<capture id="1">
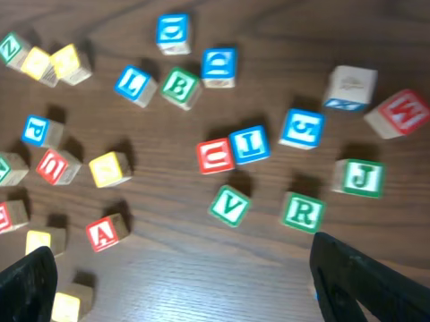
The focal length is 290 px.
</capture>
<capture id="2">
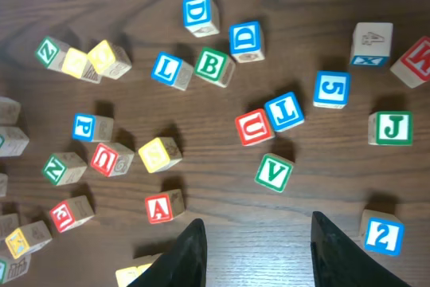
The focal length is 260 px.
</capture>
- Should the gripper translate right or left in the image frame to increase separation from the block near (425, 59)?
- Left
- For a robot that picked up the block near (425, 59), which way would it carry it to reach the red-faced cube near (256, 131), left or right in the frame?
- Left
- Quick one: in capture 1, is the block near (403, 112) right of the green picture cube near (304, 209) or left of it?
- Right
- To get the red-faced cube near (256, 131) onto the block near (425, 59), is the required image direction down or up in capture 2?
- Up
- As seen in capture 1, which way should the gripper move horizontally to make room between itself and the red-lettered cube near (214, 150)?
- Left
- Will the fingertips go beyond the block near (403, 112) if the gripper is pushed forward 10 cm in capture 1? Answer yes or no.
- No
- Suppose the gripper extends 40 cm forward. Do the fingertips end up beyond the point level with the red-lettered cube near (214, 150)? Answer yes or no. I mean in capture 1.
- Yes
